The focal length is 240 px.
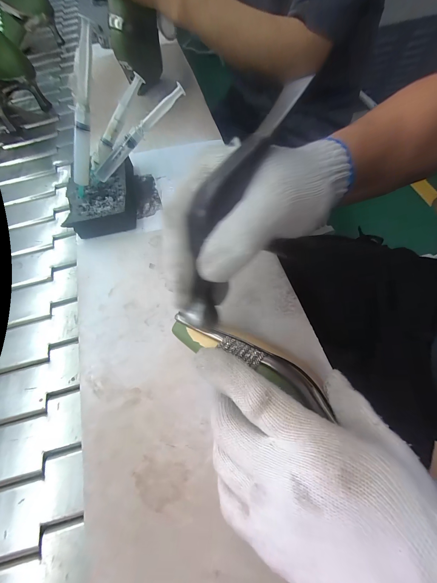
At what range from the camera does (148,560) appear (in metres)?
0.189

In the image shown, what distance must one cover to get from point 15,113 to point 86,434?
2.672 feet

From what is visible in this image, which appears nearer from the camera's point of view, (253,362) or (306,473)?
(306,473)

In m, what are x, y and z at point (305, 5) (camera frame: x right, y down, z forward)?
(0.135, -0.443, 0.375)

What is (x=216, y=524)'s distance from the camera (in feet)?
0.645

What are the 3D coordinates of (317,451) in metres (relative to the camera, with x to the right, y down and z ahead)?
(0.050, 0.081, 0.123)

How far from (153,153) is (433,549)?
19.34 inches

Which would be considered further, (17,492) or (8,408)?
(8,408)

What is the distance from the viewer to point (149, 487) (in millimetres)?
208

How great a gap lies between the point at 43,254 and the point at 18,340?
0.144 metres

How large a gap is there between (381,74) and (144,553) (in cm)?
163.0

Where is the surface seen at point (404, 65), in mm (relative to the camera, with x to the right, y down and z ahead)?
(812, -983, 1054)

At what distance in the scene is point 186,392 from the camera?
241mm

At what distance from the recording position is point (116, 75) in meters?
0.636

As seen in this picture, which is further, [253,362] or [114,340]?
[114,340]

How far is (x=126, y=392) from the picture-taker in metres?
0.243

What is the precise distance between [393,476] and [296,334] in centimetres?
14.9

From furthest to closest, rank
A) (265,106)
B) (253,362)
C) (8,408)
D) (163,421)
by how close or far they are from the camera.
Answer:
1. (265,106)
2. (8,408)
3. (163,421)
4. (253,362)

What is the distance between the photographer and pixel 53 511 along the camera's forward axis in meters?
0.250

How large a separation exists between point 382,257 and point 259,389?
429 mm

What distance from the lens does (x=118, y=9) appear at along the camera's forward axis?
1.262 ft

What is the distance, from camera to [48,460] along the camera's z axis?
27.0cm

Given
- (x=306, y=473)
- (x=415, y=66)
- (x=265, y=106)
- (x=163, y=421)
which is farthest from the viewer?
(x=415, y=66)
